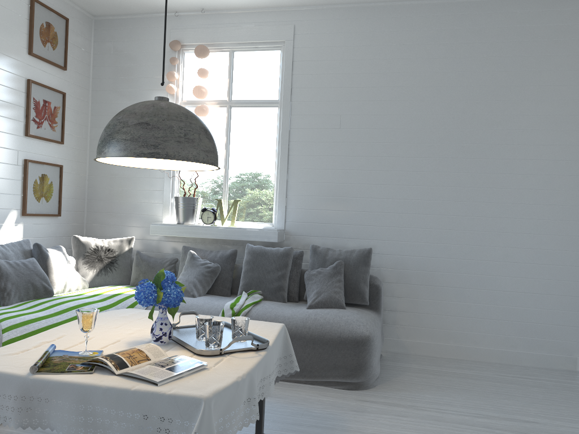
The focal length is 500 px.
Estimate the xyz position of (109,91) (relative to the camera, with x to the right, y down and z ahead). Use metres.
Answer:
(-2.18, -1.63, 6.06)

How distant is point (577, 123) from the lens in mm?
4908

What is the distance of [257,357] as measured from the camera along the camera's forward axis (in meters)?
2.30

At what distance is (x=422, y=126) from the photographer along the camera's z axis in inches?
206

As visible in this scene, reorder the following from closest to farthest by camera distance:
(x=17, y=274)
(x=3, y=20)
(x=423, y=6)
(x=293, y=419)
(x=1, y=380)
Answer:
(x=1, y=380)
(x=293, y=419)
(x=17, y=274)
(x=3, y=20)
(x=423, y=6)

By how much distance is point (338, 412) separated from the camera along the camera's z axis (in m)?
3.53

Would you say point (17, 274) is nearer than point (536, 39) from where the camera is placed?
Yes

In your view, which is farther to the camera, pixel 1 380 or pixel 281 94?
pixel 281 94

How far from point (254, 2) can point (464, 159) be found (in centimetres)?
281

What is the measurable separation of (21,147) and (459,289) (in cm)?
470

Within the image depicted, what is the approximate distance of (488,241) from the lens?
510 cm

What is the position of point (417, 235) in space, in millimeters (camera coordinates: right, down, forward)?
(1337, 97, 5258)

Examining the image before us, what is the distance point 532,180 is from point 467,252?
0.95m

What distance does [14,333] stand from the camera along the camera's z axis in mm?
3351

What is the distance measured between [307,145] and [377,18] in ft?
5.02

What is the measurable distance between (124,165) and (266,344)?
119cm

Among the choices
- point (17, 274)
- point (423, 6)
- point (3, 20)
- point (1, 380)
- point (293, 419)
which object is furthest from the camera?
point (423, 6)

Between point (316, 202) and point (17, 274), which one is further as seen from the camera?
point (316, 202)

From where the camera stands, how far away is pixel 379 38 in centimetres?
533

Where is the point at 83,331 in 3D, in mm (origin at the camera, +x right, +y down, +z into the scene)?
(-882, 452, 2152)

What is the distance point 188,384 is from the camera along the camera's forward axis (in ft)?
6.19

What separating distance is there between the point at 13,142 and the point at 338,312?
11.8ft

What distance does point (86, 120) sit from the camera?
607 centimetres
